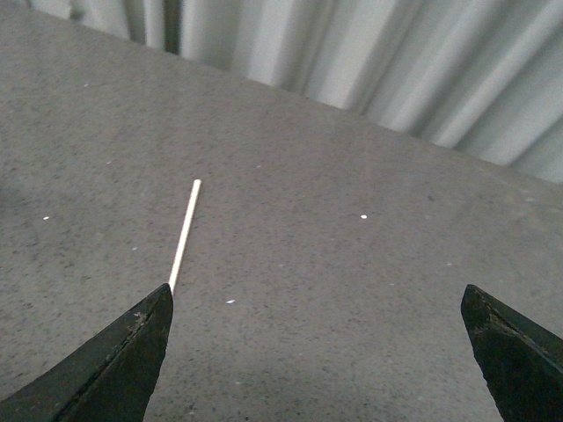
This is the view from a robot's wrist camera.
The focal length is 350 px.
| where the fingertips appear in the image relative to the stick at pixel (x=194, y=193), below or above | below |
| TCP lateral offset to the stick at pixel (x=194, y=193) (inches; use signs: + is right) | -4.2 |
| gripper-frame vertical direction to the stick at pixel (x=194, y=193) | down |
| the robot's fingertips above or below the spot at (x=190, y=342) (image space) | above |
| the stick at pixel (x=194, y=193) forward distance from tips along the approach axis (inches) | 11.0 |
